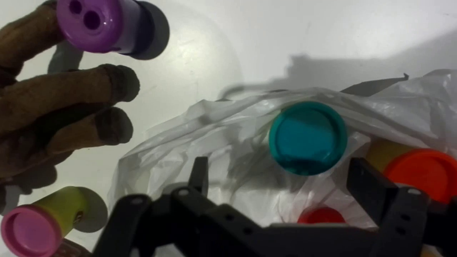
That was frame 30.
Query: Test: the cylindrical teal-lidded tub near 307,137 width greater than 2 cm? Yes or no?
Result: yes
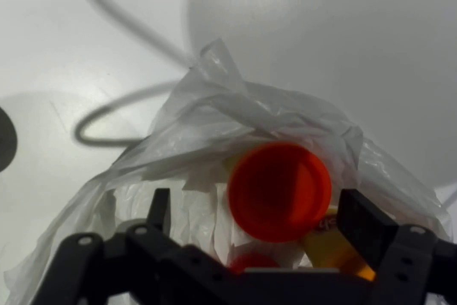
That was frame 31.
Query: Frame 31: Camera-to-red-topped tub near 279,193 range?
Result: Its depth is about 16.0 cm.
